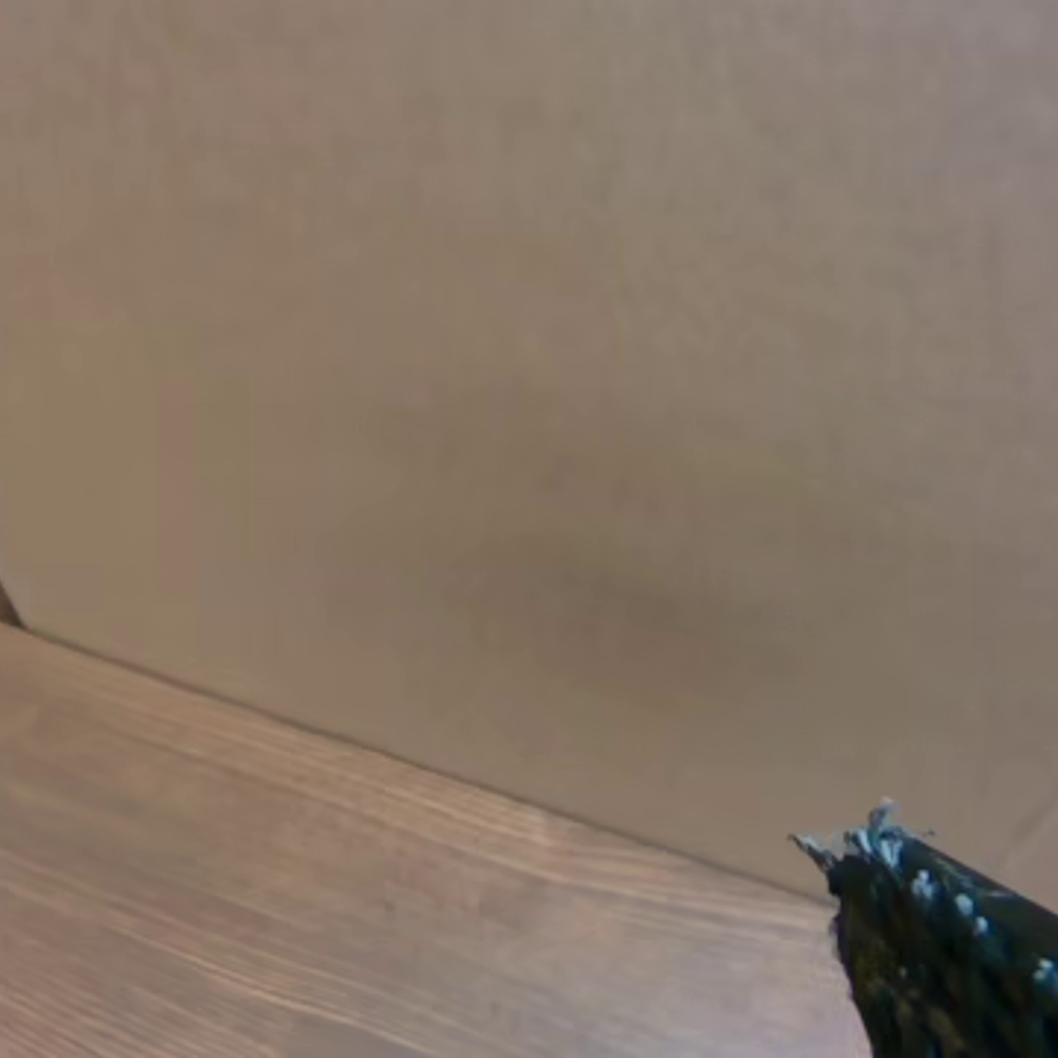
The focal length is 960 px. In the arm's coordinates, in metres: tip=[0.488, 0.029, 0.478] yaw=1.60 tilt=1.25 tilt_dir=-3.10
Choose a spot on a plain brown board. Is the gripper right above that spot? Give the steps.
Plain brown board: at (630, 395)
Going straight down, the gripper lands: below the picture
Error right in the picture ≈ 0.094 m
Error up in the picture ≈ 0.276 m
Picture right, in the arm's axes = (cos(yaw), sin(yaw)) = (cos(1.60), sin(1.60)) = (-0.029, 1.000)
Picture up, in the arm's axes = (-sin(yaw), cos(yaw)) = (-1.000, -0.029)
Move = error right · picture right + error up · picture up = 0.094 · (-0.029, 1.000) + 0.276 · (-1.000, -0.029) = (-0.279, 0.086) m
New position = tip + move = (0.488, 0.029) + (-0.279, 0.086) = (0.209, 0.115) m
Distance to move = √((-0.279)² + 0.086²) = 0.292 m
Lined up (within 0.02 m)? 0.292 ≥ 0.02, so no
